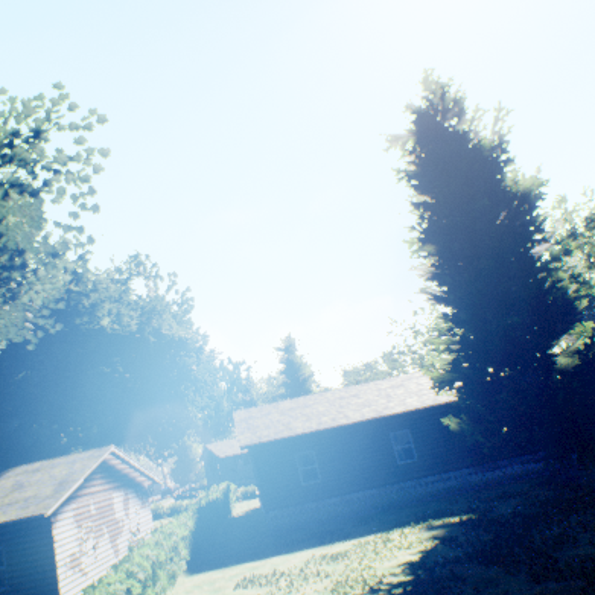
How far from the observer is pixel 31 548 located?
54.5 feet

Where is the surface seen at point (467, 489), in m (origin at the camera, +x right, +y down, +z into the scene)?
(8.29, 9.69, 25.22)

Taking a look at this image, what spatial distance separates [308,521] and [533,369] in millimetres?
13367

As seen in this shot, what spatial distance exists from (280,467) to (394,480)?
5.74 meters

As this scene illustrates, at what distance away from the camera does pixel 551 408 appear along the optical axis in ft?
68.5

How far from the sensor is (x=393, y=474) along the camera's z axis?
25.0 metres

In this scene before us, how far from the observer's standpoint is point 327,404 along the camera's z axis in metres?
28.1

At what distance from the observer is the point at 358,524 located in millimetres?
22219

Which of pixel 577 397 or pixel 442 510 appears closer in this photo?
pixel 577 397

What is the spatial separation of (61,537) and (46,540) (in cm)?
60

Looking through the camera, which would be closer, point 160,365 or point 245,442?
point 245,442

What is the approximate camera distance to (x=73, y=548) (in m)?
17.7

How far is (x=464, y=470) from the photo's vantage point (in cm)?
2537

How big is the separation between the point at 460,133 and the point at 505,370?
488 inches

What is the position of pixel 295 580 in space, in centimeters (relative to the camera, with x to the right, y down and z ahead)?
(-11, 893, 1488)

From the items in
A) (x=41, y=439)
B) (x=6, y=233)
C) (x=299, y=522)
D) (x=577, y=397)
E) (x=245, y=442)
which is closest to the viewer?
(x=6, y=233)

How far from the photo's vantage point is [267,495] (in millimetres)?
23918

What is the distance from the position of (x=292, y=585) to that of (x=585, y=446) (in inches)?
508

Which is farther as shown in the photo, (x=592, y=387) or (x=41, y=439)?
(x=41, y=439)

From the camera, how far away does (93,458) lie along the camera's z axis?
20.9m

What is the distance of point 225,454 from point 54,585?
52.8 metres

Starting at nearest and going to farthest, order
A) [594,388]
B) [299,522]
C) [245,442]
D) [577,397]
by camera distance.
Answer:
[577,397] → [594,388] → [245,442] → [299,522]

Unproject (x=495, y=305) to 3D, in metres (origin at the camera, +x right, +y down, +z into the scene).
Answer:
(8.87, 0.48, 24.08)
